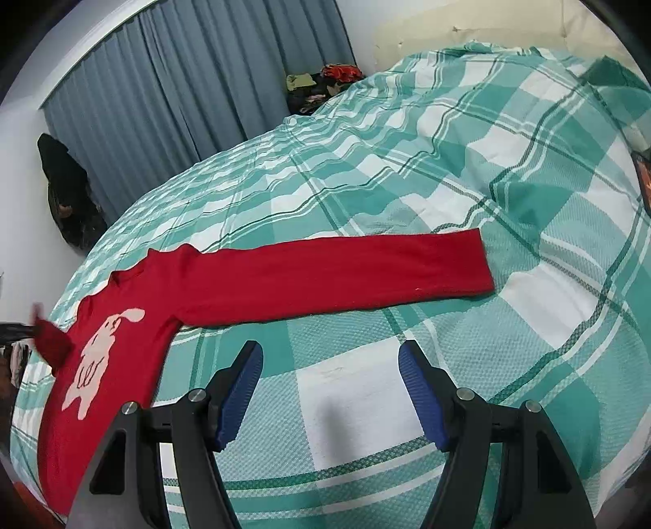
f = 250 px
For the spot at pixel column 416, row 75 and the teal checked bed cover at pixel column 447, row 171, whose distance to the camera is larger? spot at pixel column 416, row 75
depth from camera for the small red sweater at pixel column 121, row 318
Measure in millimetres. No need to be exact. 293
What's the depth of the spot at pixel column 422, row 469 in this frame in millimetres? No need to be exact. 100
